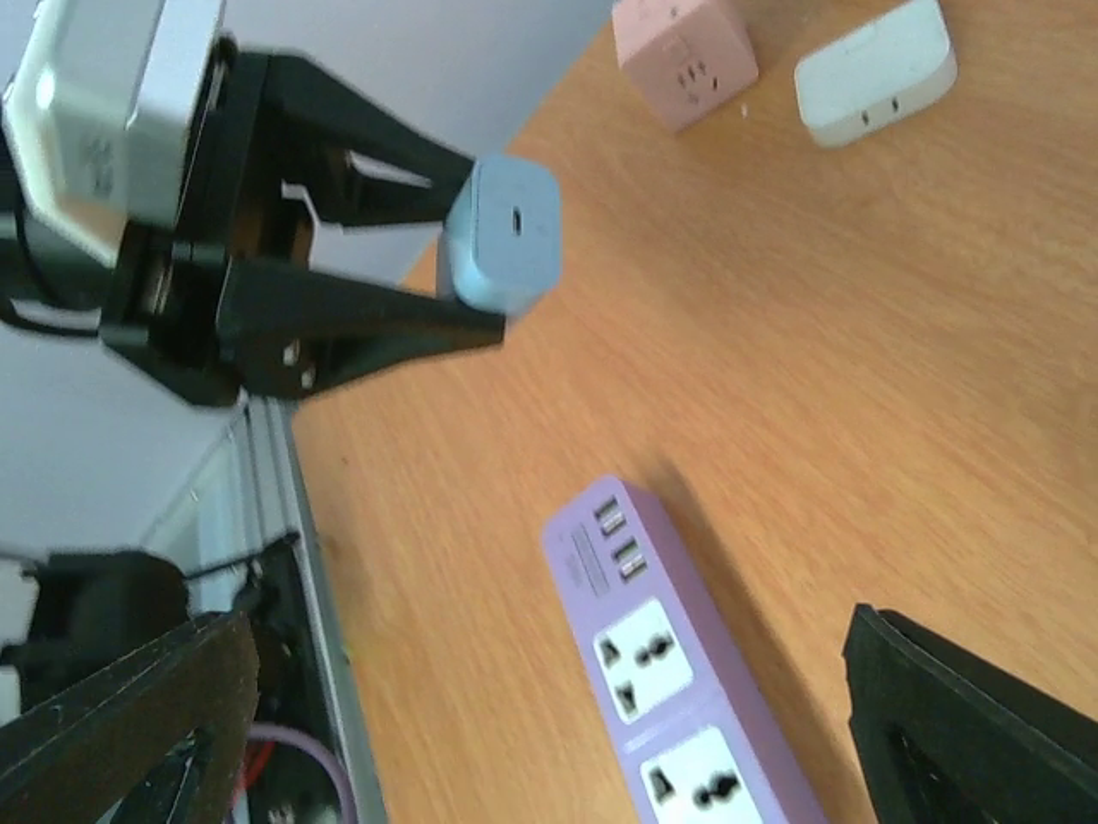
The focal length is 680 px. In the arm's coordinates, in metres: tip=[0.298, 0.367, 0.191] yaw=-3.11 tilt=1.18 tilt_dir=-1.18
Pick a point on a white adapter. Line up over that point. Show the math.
White adapter: pixel (882, 72)
Going straight down, the gripper lands at: (915, 763)
Error right in the picture ≈ 0.070 m, ignoring height (the point only appears left of the landing spot because of the viewpoint)
Error up in the picture ≈ 0.268 m
Picture right, in the arm's axes = (cos(yaw), sin(yaw)) = (cos(-3.11), sin(-3.11)) = (-1.000, -0.032)
Picture up, in the arm's axes = (-sin(yaw), cos(yaw)) = (0.032, -1.000)
Move = error right × picture right + error up × picture up = 0.070 × (-1.000, -0.032) + 0.268 × (0.032, -1.000) = (-0.061, -0.270) m
Goal = tip + move = (0.298, 0.367) + (-0.061, -0.270) = (0.237, 0.097) m
Distance to move = √((-0.061)² + (-0.270)²) = 0.277 m
Lined up before the move (within 0.02 m)? 0.277 ≥ 0.02, so no
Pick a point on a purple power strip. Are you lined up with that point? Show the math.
Purple power strip: pixel (699, 742)
Going straight down, the gripper lands at: (915, 763)
Error right in the picture ≈ -0.057 m
Error up in the picture ≈ 0.007 m
Picture right, in the arm's axes = (cos(yaw), sin(yaw)) = (cos(-3.11), sin(-3.11)) = (-1.000, -0.032)
Picture up, in the arm's axes = (-sin(yaw), cos(yaw)) = (0.032, -1.000)
Move = error right × picture right + error up × picture up = -0.057 × (-1.000, -0.032) + 0.007 × (0.032, -1.000) = (0.057, -0.005) m
Goal = tip + move = (0.298, 0.367) + (0.057, -0.005) = (0.355, 0.362) m
Distance to move = √(0.057² + (-0.005)²) = 0.057 m
Lined up (within 0.02 m)? 0.057 ≥ 0.02, so no
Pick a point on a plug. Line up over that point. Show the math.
Plug: pixel (683, 50)
Going straight down, the gripper lands at: (915, 763)
Error right in the picture ≈ -0.005 m
Error up in the picture ≈ 0.333 m
Picture right, in the arm's axes = (cos(yaw), sin(yaw)) = (cos(-3.11), sin(-3.11)) = (-1.000, -0.032)
Picture up, in the arm's axes = (-sin(yaw), cos(yaw)) = (0.032, -1.000)
Move = error right × picture right + error up × picture up = -0.005 × (-1.000, -0.032) + 0.333 × (0.032, -1.000) = (0.016, -0.333) m
Goal = tip + move = (0.298, 0.367) + (0.016, -0.333) = (0.314, 0.034) m
Distance to move = √(0.016² + (-0.333)²) = 0.333 m
Lined up before the move (within 0.02 m)? 0.333 ≥ 0.02, so no
